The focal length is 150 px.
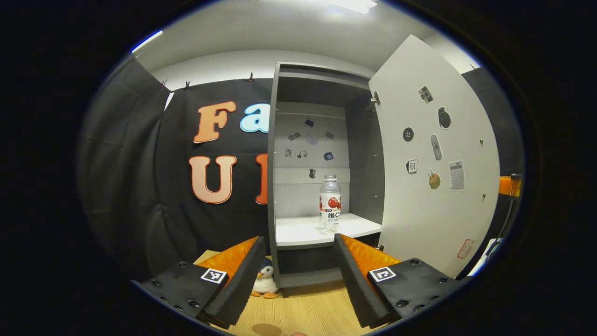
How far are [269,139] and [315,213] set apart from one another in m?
0.460

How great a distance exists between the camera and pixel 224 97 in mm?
834

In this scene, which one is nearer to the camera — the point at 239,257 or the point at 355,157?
the point at 239,257

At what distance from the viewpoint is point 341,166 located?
2.328 ft

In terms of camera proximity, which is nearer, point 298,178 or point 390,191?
point 390,191

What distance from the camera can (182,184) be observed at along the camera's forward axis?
0.726m

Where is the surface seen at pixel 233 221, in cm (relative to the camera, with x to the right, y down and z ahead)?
(-36.0, 33.4, 74.8)

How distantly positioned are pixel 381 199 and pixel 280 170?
44.1cm

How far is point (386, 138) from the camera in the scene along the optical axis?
41.4cm

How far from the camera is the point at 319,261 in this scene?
19.33 inches

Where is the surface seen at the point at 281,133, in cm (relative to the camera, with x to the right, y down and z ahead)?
(-7.1, -19.9, 68.9)

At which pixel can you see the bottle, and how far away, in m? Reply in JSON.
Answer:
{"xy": [330, 204], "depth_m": 0.407}

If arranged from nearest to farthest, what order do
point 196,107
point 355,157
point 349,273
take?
point 349,273 → point 355,157 → point 196,107

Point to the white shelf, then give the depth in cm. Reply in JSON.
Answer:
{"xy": [298, 229], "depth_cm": 45.3}

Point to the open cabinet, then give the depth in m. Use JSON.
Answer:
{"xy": [280, 154], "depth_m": 0.675}

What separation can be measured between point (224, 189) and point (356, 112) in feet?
2.693

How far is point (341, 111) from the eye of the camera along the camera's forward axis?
0.747 meters

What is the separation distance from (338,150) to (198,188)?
2.675 ft

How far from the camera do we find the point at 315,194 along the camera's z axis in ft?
2.210

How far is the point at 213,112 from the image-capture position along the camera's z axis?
80.4 centimetres
